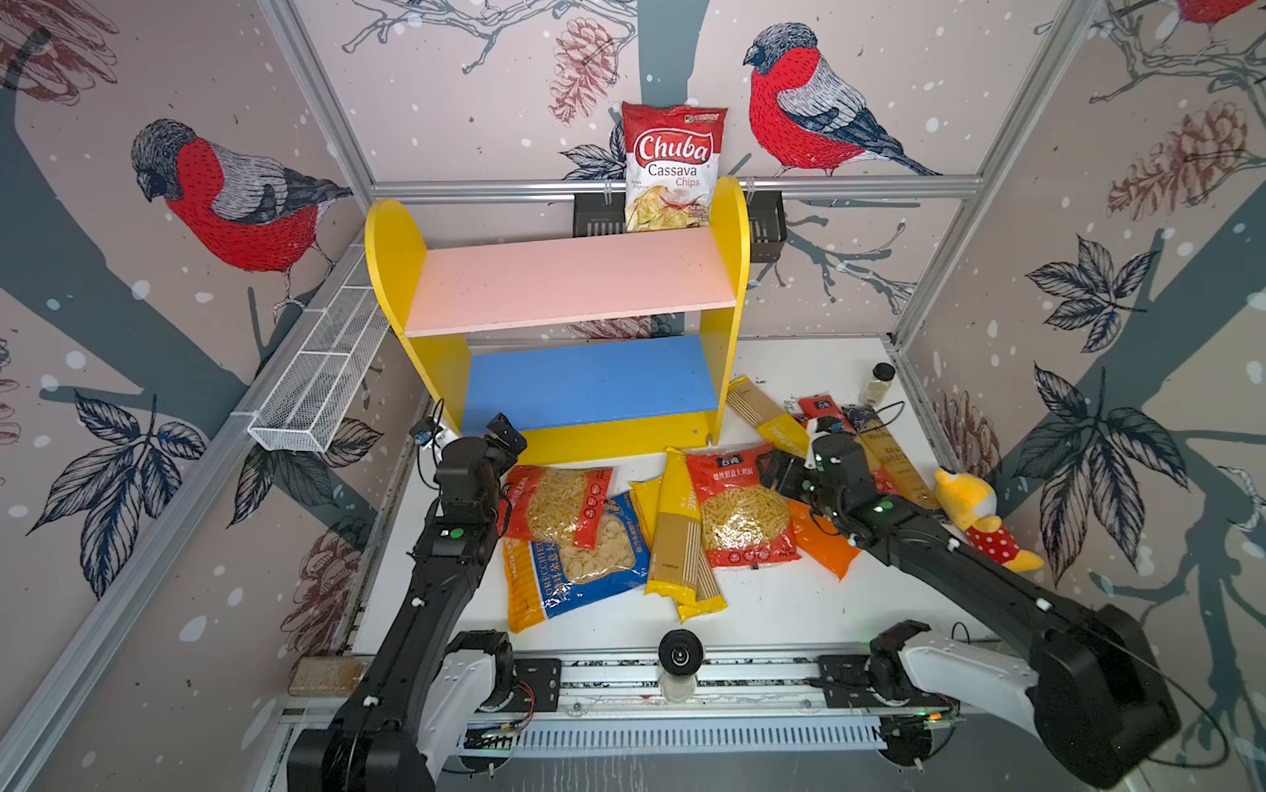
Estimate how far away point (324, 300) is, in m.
0.80
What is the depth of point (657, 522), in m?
0.89
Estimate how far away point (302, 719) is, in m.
0.72
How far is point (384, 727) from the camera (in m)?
0.40
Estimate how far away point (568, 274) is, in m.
0.77
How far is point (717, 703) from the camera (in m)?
0.73
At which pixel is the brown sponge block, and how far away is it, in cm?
(329, 675), 71.9 cm
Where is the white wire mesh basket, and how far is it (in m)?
(301, 408), 0.712 m
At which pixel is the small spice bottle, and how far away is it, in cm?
(876, 387), 104.9 cm
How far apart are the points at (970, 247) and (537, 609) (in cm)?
112.2
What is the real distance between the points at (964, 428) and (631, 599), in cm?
78.9
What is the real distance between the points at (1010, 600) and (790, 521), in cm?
42.4
